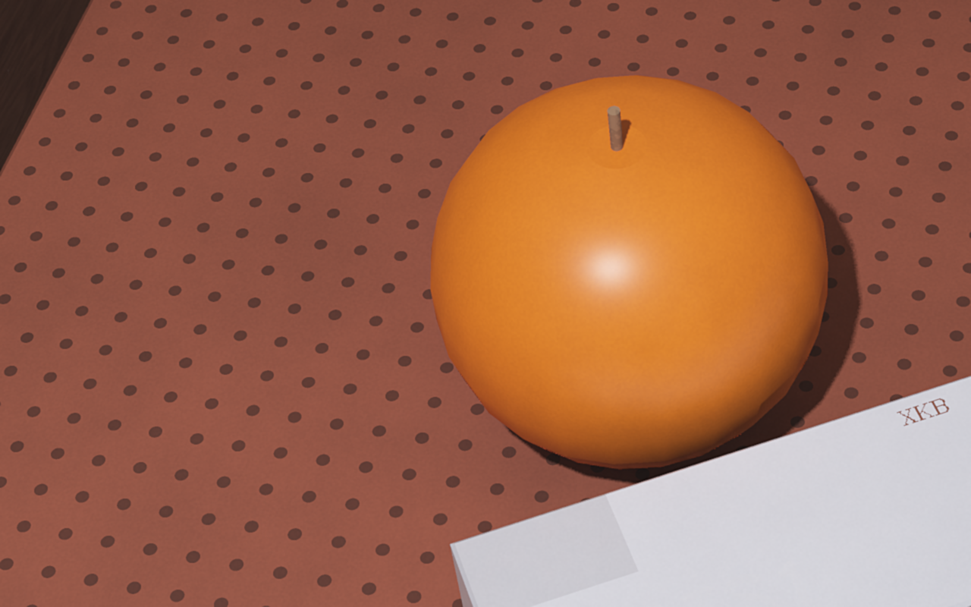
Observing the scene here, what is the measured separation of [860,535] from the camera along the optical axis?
17.73 inches

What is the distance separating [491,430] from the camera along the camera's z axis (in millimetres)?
522

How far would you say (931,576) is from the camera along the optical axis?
1.454ft

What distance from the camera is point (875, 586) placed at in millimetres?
443

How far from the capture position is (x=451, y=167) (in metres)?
0.574

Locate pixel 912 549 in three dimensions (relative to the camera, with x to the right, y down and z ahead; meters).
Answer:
(0.080, 0.046, 0.447)

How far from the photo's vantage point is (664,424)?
0.470 metres

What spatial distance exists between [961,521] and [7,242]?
24.6 cm

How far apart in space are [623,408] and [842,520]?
1.88 inches

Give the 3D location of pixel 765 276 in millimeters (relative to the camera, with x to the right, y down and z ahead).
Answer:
(55, -5, 465)

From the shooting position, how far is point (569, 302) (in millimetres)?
459

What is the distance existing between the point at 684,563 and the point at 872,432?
0.047 meters

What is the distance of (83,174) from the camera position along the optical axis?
58.5 cm

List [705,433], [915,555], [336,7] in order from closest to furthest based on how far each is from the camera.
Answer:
[915,555] → [705,433] → [336,7]

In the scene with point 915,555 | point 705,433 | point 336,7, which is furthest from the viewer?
point 336,7

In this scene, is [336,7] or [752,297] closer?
[752,297]

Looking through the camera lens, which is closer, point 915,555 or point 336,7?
point 915,555

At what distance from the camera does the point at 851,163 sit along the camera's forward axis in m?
0.561

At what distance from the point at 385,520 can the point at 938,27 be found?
0.191 meters

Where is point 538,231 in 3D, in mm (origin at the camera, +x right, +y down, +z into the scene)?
(10, -14, 463)

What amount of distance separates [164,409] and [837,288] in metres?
0.154

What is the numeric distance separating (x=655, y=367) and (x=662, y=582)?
0.138ft

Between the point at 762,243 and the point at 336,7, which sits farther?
the point at 336,7
